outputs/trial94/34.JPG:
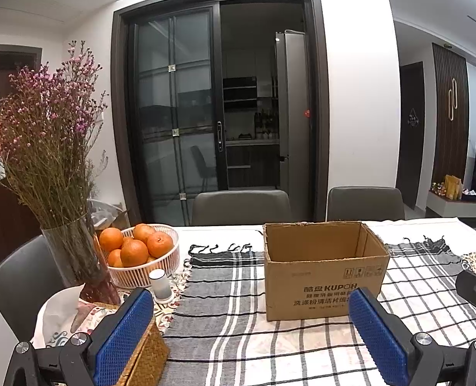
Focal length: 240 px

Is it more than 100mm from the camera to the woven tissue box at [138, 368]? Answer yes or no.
Yes

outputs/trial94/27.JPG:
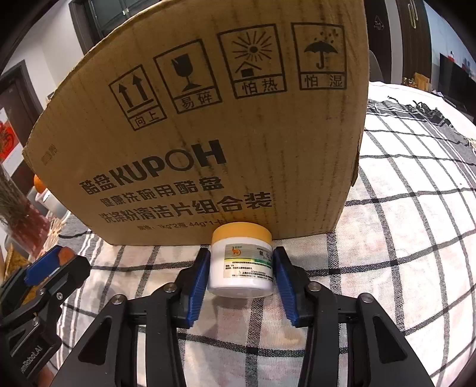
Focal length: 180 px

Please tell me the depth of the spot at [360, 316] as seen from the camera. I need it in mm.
55

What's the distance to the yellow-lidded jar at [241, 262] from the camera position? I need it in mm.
94

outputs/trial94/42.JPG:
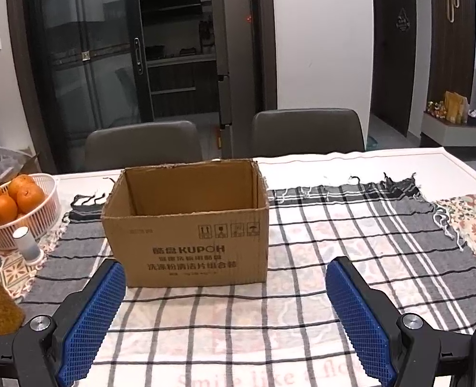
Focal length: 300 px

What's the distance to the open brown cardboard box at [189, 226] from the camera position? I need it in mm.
385

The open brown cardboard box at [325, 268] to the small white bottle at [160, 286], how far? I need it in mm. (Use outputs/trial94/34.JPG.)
349

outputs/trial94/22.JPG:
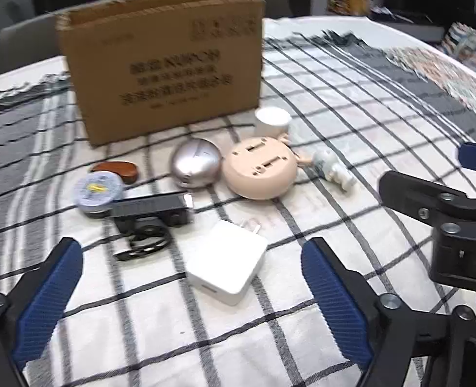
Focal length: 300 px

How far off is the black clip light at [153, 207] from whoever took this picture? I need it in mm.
239

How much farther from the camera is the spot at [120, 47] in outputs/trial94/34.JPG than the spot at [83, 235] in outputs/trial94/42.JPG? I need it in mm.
870

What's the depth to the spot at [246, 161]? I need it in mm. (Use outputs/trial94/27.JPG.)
75

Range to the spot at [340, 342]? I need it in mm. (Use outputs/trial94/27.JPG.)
78

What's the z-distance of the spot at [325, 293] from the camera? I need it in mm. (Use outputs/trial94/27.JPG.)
70

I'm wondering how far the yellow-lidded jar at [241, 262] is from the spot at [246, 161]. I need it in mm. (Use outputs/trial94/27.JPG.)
52

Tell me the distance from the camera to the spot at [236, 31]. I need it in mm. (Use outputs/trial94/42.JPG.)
1580

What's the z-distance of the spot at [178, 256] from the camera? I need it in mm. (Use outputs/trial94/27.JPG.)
149

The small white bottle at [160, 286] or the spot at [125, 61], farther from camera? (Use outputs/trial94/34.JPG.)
spot at [125, 61]

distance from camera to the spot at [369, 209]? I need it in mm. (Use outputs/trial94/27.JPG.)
131

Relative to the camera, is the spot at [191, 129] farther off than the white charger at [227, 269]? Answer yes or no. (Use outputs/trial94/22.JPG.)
Yes

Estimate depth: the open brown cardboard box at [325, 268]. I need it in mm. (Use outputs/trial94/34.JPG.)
366

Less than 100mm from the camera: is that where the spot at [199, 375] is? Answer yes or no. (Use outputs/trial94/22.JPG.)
No

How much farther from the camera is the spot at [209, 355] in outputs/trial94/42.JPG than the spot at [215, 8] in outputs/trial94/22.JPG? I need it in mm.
79

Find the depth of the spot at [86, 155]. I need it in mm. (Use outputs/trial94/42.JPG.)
839

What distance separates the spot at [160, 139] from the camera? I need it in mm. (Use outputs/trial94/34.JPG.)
1732

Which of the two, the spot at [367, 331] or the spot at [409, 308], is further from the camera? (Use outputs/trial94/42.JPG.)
spot at [409, 308]

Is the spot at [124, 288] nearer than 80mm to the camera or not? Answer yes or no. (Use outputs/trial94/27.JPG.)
No

